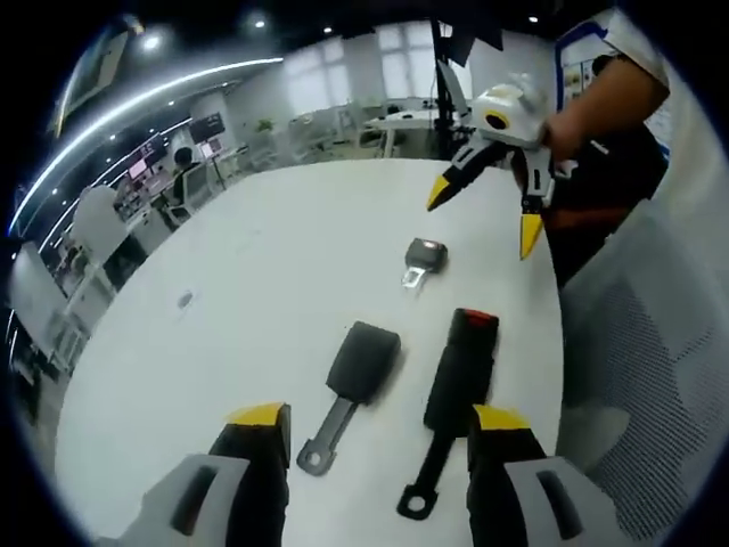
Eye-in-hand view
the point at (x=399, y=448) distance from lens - 0.18 meters
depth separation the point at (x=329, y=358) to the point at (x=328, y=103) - 3.20 meters
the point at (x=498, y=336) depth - 0.24 meters
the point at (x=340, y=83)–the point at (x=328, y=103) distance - 0.45 meters
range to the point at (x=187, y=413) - 0.20 meters
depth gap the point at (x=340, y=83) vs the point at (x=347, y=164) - 2.41 meters
